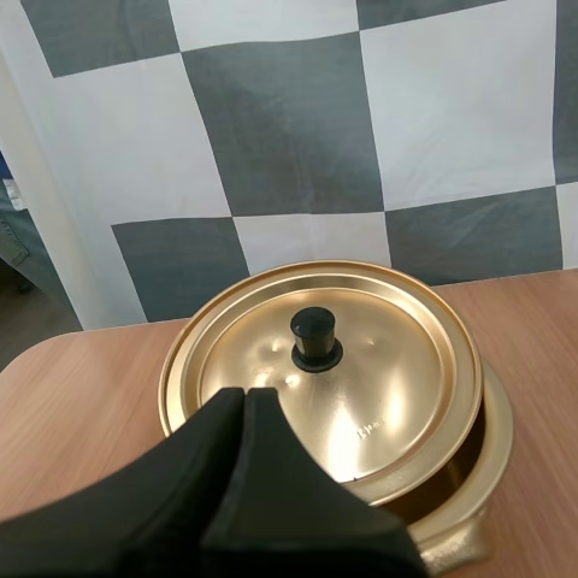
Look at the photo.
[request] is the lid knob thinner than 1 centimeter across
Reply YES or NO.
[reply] NO
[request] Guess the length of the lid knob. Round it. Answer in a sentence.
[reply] The actual length of the lid knob is close to 3 centimeters.
